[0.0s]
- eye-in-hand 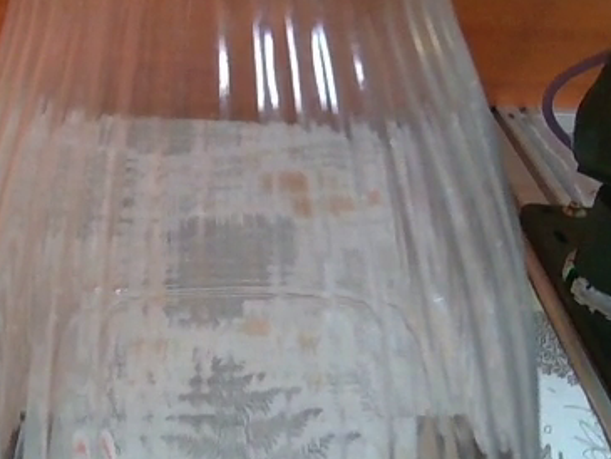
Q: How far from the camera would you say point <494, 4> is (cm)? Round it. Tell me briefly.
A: About 63 cm from the camera.
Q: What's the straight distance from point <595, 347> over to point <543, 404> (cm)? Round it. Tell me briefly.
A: About 5 cm apart.
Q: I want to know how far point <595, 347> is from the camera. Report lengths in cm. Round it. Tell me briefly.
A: Depth: 37 cm.
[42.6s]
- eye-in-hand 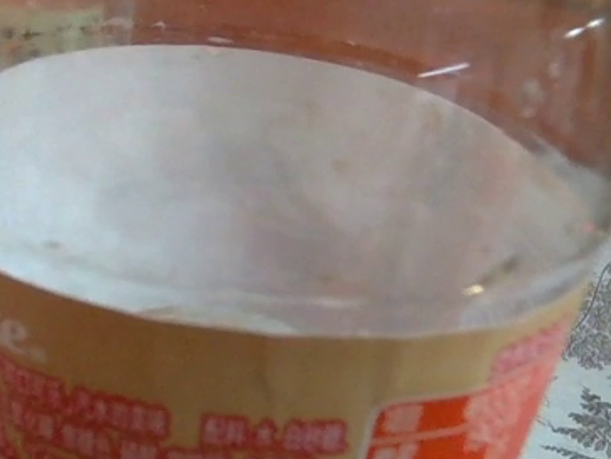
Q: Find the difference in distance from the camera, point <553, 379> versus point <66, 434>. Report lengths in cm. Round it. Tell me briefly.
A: Around 26 cm deeper.
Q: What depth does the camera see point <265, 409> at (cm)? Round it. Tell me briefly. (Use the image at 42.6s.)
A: 5 cm, roughly.
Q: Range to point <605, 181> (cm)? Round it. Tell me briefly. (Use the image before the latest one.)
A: Roughly 36 cm from the viewpoint.
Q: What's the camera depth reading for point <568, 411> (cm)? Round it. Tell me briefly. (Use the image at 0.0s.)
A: 34 cm.
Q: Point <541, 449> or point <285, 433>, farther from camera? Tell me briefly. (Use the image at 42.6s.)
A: Point <541, 449>.
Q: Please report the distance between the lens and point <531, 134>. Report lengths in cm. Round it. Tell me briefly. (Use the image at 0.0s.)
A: Looks like 63 cm.
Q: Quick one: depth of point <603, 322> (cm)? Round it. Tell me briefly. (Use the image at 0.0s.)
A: The camera is 38 cm from point <603, 322>.
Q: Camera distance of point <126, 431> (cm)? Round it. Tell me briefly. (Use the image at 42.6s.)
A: Estimated at 5 cm.
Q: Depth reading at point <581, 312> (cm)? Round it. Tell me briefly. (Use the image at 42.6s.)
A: It's about 37 cm away.
